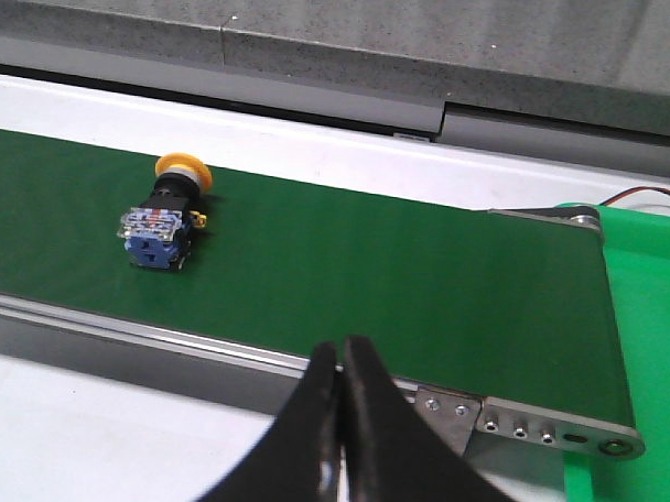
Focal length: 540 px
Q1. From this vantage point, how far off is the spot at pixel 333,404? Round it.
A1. 9 cm

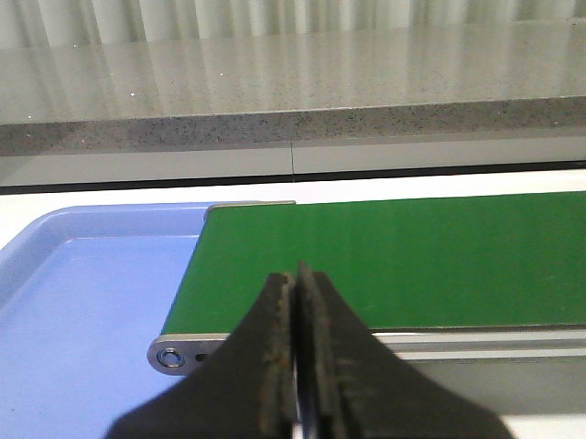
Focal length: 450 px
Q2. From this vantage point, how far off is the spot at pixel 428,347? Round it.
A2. 26 cm

